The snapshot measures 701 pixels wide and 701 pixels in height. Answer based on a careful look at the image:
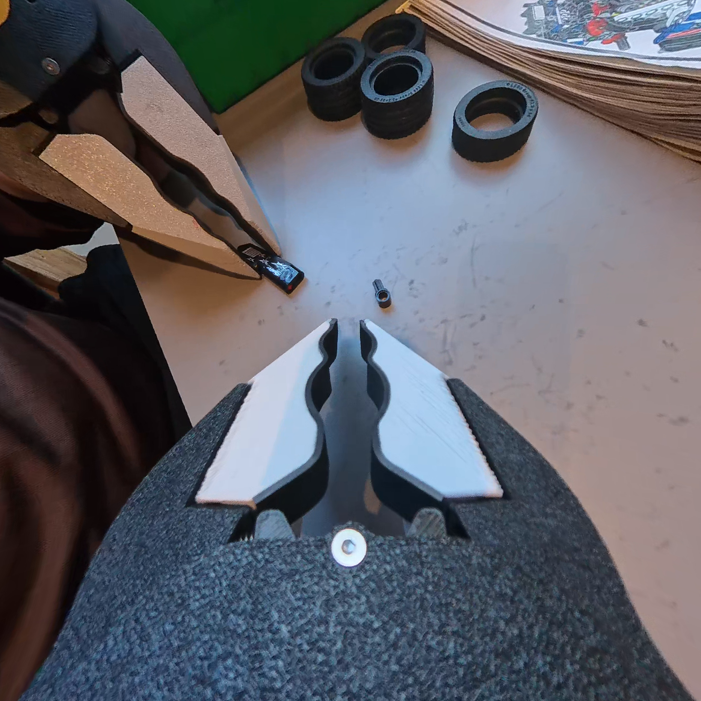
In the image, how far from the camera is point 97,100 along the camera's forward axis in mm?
148

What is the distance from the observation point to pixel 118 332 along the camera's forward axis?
0.31m

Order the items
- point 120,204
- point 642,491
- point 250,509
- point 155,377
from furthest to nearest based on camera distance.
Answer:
1. point 155,377
2. point 120,204
3. point 642,491
4. point 250,509

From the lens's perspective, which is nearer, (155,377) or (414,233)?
(414,233)

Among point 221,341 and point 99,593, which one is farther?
point 221,341

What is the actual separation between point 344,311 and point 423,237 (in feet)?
0.20

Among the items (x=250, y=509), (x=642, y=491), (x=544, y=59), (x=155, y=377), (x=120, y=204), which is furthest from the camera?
(x=155, y=377)

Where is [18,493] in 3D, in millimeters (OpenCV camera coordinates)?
(-189, 81, 172)

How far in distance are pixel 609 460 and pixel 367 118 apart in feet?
0.73

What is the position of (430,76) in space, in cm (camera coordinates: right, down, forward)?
(4.5, -15.4, 17.2)

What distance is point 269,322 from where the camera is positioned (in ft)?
0.58

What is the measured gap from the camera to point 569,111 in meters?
0.17

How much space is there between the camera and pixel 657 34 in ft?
0.47

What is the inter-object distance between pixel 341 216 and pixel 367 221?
17mm

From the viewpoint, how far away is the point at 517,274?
6.00 inches

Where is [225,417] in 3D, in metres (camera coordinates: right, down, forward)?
(-0.034, 0.018, 0.082)

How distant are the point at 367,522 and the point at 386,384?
0.256 feet

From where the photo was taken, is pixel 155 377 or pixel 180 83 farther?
pixel 155 377

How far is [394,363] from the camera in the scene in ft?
0.34

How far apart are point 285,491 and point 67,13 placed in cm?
20.6

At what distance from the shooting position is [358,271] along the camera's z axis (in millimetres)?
173

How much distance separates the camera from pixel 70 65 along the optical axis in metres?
0.13
